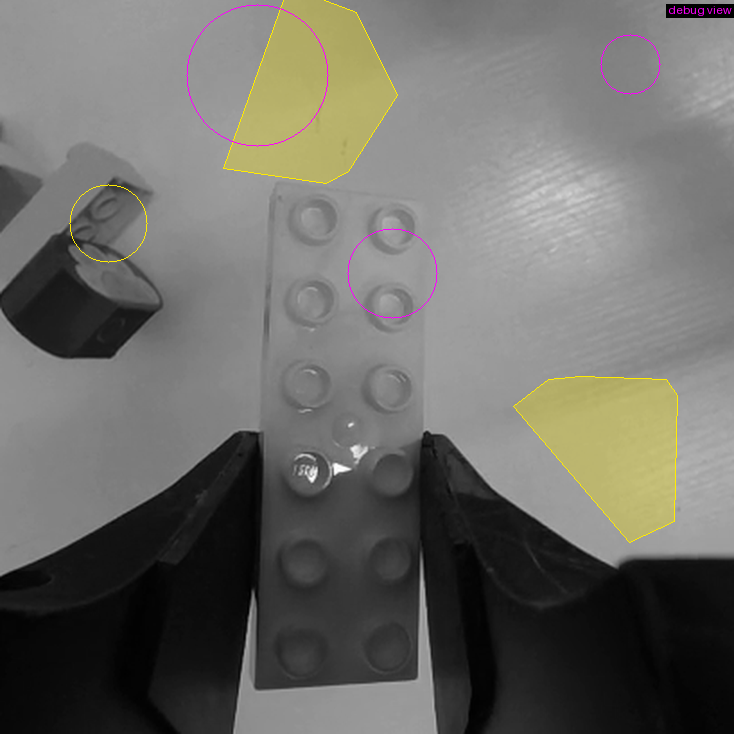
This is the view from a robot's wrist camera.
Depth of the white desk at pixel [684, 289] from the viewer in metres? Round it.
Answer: Around 0.31m
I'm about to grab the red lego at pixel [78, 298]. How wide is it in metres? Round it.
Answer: Around 0.05m
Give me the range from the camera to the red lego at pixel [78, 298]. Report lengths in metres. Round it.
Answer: Around 0.26m
